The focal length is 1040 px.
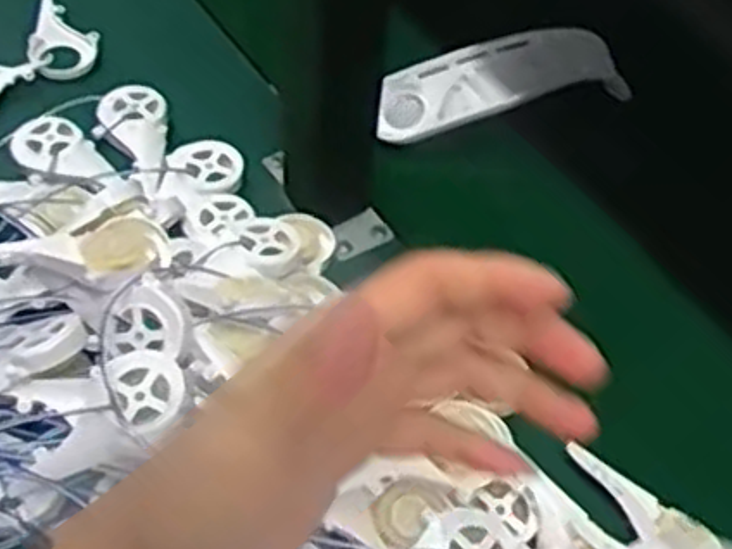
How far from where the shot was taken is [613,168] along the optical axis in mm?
855

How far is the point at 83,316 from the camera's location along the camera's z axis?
540mm

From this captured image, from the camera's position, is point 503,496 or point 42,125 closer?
point 503,496

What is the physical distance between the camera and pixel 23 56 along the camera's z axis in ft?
2.333

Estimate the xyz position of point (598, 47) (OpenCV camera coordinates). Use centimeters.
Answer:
(16.5, -16.1, 73.5)

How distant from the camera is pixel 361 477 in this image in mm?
486

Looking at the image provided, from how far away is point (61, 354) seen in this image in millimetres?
519

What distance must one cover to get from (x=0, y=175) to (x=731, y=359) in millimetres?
624

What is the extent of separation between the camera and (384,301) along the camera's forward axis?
30.7 cm

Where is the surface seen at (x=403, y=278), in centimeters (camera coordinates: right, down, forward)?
(1.1, 0.1, 30.7)

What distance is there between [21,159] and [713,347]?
23.57 inches

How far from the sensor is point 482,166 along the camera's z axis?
826 millimetres

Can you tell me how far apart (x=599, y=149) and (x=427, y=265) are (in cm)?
57.2

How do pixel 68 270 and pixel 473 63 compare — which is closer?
pixel 68 270

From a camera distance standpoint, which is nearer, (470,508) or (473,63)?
(470,508)

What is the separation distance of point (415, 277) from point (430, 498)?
21.9 cm

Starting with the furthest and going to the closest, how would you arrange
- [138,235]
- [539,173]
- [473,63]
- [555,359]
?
[539,173] > [473,63] > [138,235] > [555,359]

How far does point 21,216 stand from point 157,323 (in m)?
0.117

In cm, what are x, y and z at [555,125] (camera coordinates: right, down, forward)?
(15.1, -11.9, 82.9)

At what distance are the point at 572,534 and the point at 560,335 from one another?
8.72 inches

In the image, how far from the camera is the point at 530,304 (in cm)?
31.5

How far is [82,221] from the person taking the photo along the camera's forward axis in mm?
577

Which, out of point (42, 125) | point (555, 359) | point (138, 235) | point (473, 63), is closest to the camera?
point (555, 359)
